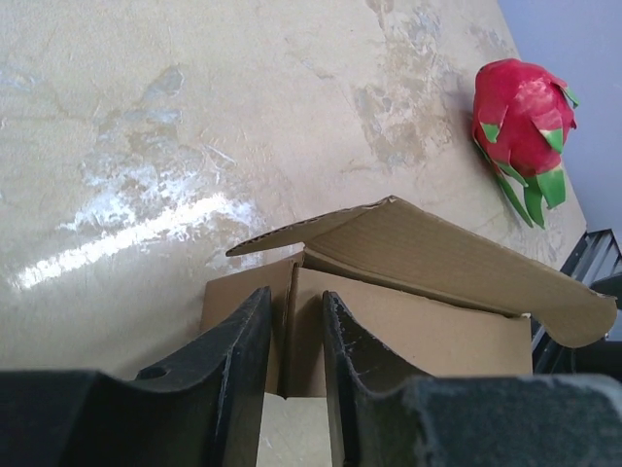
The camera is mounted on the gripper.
Input: Splitting the image down the middle, would the left piece hold less or more of the dragon fruit at (523,116) than the right piece?
(A) more
(B) less
Output: B
Input: If the gripper must move away from the dragon fruit at (523,116), should it shift left or right in this view?
(A) left
(B) right
Output: A
Input: To push the box at (445,296) off the nearer of the photo's left and right edges, which side of it do I poke, right or left?
(A) left
(B) right
Output: A
